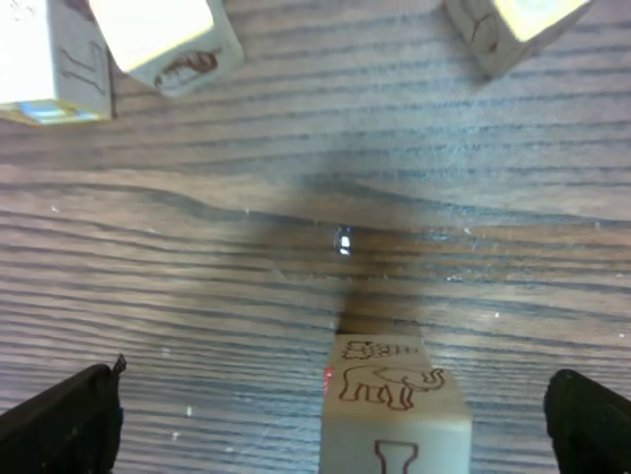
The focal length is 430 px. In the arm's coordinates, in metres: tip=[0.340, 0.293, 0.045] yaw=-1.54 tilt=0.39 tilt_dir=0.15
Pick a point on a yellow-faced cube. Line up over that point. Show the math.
Yellow-faced cube: at (26, 50)
Spot straight below the gripper: (342, 392)
Gap right in the image ≈ -0.092 m
Gap up in the image ≈ 0.086 m
Image right, in the arm's axes = (cos(yaw), sin(yaw)) = (cos(-1.54), sin(-1.54)) = (0.031, -1.000)
Image up, in the arm's axes = (-sin(yaw), cos(yaw)) = (1.000, 0.031)
Move = gap right × image right + gap up × image up = -0.092 × (0.031, -1.000) + 0.086 × (1.000, 0.031) = (0.083, 0.095) m
Goal = tip + move = (0.340, 0.293) + (0.083, 0.095) = (0.423, 0.388) m
Distance to move = √(0.083² + 0.095²) = 0.126 m
Lined up before moving (within 0.02 m)? 0.126 ≥ 0.02, so no
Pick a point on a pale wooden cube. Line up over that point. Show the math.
Pale wooden cube: at (172, 41)
Spot straight below the gripper: (342, 392)
Gap right in the image ≈ -0.048 m
Gap up in the image ≈ 0.087 m
Image right, in the arm's axes = (cos(yaw), sin(yaw)) = (cos(-1.54), sin(-1.54)) = (0.031, -1.000)
Image up, in the arm's axes = (-sin(yaw), cos(yaw)) = (1.000, 0.031)
Move = gap right × image right + gap up × image up = -0.048 × (0.031, -1.000) + 0.087 × (1.000, 0.031) = (0.086, 0.051) m
Goal = tip + move = (0.340, 0.293) + (0.086, 0.051) = (0.426, 0.344) m
Distance to move = √(0.086² + 0.051²) = 0.100 m
Lined up before moving (within 0.02 m)? 0.100 ≥ 0.02, so no
